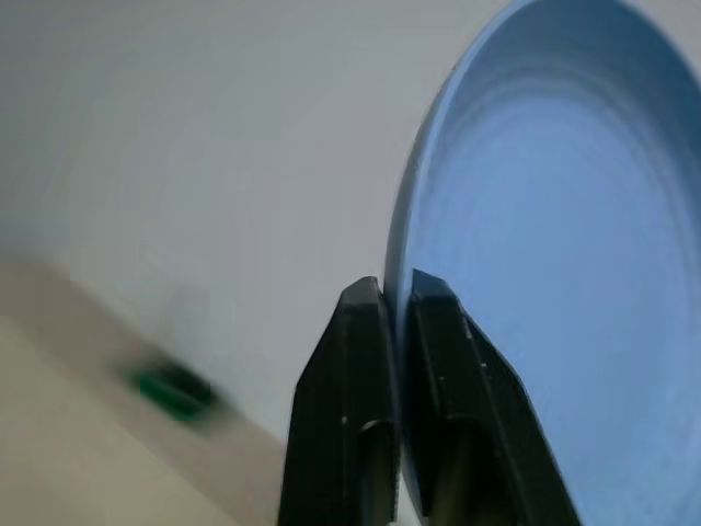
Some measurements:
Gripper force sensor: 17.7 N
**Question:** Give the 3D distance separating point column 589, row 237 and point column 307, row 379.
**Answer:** Just about 13.1 centimeters.

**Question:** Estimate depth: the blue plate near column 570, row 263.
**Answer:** That's 14.7 centimeters.

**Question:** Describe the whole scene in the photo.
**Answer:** Black gripper fingers reach up from the bottom of the view and pinch the edge of a light blue, round dish that fills much of the right side. Behind them is a plain, pale grey surface, with a blurry beige and brownish area at the lower left. A small, out-of-focus green and dark object sits in that area.

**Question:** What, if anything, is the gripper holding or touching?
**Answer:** The gripper is holding the rim of a light blue plate or shallow dish.

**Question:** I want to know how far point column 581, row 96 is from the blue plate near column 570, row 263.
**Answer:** It comes to 5.7 centimeters.

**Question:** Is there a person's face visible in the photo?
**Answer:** No, there isn't.

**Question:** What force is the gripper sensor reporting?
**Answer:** 17.7 N

